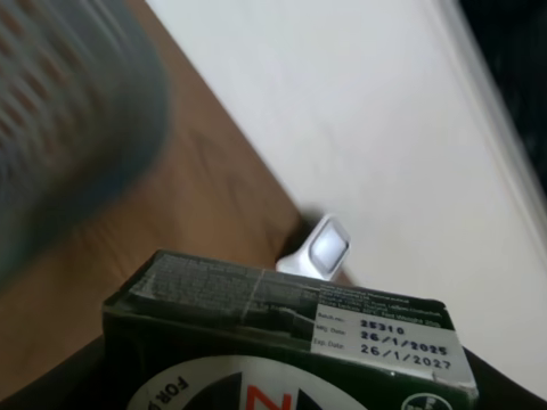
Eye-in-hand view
[request] What's the range from the camera to the spot at pixel <320, 333>? Use a full sentence.
[reply] The distance between the lens and the spot at pixel <320, 333> is 6.5 centimeters.
[request] What's the range from the camera to the spot at pixel <373, 96>? Use a full sentence.
[reply] The distance between the lens and the spot at pixel <373, 96> is 53.1 centimeters.
[request] What's the range from the camera to the spot at pixel <377, 113>? Use a full sentence.
[reply] The distance between the lens and the spot at pixel <377, 113> is 54.4 centimeters.
[request] What's the range from the camera to the spot at pixel <60, 216>? Use a full sentence.
[reply] The distance between the lens and the spot at pixel <60, 216> is 41.7 centimeters.
[request] What's the range from the camera to the spot at pixel <129, 144>? Use a full sentence.
[reply] The distance between the lens and the spot at pixel <129, 144> is 50.4 centimeters.
